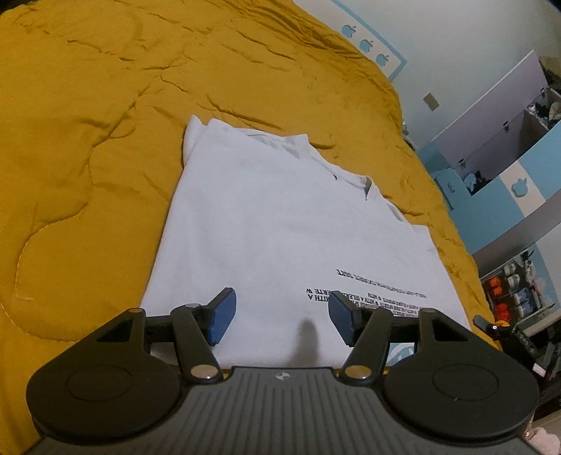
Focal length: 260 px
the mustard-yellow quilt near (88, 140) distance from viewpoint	15.7 cm
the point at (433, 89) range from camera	167.4 cm
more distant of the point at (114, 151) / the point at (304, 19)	the point at (304, 19)
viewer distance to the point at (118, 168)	17.1 cm
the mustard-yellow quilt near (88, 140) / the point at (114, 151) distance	2.7 cm
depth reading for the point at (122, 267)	14.5 cm
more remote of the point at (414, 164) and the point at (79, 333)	the point at (414, 164)
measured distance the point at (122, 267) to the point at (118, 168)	8.2 cm
